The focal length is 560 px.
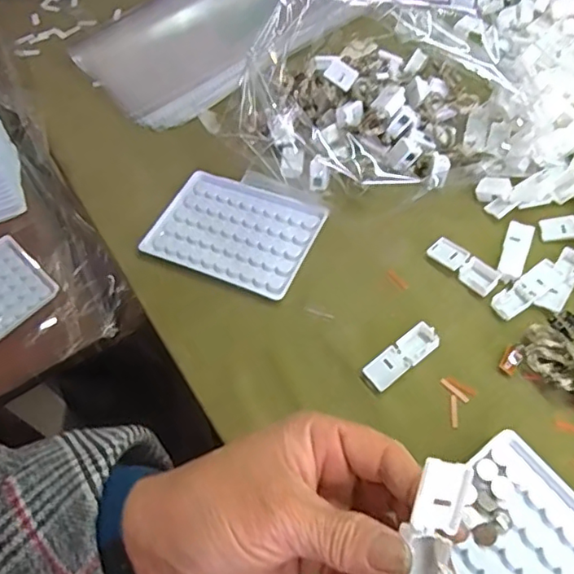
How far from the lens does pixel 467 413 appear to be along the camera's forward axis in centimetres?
36.9

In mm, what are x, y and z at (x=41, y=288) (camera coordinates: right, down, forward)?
(-214, 0, 503)

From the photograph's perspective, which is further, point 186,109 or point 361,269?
point 186,109

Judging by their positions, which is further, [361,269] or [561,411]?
[361,269]

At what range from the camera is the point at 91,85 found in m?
0.586

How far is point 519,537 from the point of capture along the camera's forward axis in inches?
12.14

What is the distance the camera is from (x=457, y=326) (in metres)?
0.403

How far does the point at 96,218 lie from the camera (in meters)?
0.498

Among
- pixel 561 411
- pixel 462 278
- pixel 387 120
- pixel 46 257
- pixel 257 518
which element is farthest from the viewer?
pixel 46 257

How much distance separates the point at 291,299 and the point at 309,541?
0.695 ft

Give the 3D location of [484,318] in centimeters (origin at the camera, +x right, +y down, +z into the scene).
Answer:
(14.3, 2.3, 40.3)

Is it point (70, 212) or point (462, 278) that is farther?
point (70, 212)

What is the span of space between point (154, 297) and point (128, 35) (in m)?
0.345

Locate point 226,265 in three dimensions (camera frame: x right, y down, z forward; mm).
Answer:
(-47, -18, 447)

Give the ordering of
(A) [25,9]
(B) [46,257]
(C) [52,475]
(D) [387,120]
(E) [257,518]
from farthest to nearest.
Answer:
(A) [25,9] > (B) [46,257] > (D) [387,120] > (C) [52,475] > (E) [257,518]

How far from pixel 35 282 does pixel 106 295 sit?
68 mm

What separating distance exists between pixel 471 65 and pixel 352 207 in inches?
5.56

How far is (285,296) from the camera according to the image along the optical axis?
0.424 meters

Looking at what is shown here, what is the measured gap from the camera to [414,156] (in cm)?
46.2

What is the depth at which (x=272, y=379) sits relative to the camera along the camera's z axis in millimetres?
397

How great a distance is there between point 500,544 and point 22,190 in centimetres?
51.3

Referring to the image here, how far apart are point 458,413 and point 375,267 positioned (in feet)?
0.405

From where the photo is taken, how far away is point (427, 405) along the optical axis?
0.374 metres
